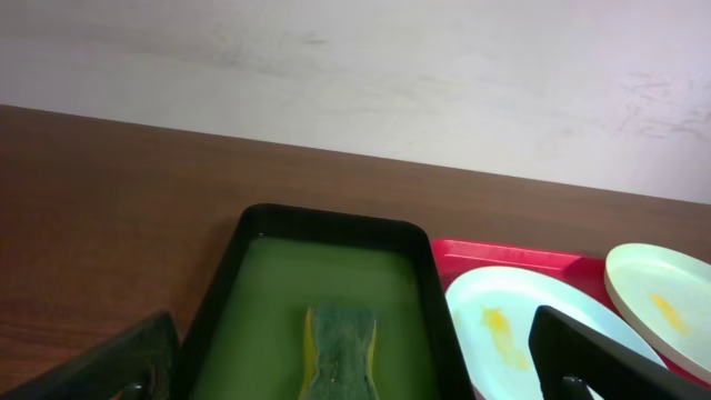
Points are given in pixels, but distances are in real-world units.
point <478, 240> distance from point <286, 370>: 294 millimetres
point <370, 297> depth (from camera): 331 millimetres
point <77, 362> depth from viewpoint: 66 millimetres
camera depth of point <610, 45>: 555 millimetres
more distant: point <506, 280> or point <478, 240>: Point <478, 240>
